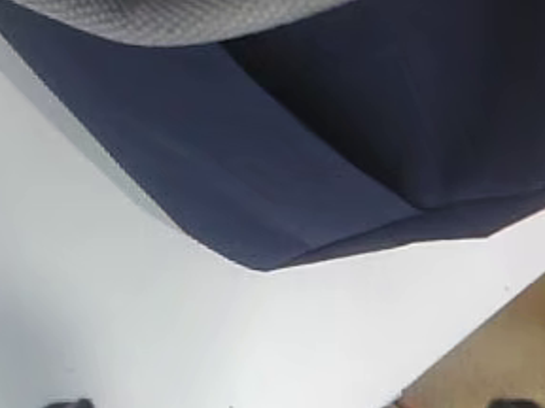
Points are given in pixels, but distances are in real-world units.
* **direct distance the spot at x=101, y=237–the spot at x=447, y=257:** 148 millimetres
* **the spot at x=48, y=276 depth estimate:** 320 millimetres
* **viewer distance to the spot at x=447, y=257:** 390 millimetres
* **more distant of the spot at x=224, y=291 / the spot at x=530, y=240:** the spot at x=530, y=240
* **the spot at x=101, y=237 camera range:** 329 millimetres
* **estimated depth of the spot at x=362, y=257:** 372 millimetres
